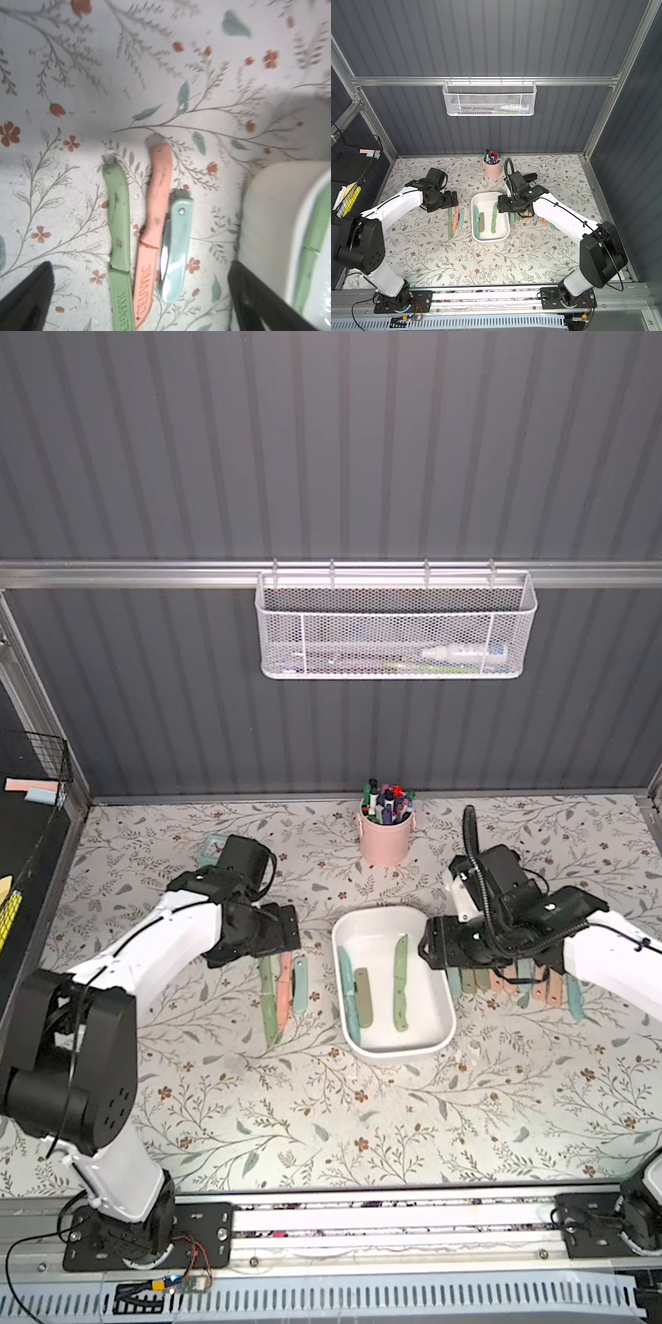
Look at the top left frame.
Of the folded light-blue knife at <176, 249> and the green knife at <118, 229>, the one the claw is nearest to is the green knife.
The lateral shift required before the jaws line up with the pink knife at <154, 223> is 0.013 m right.
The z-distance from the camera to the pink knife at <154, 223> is 0.162 m.
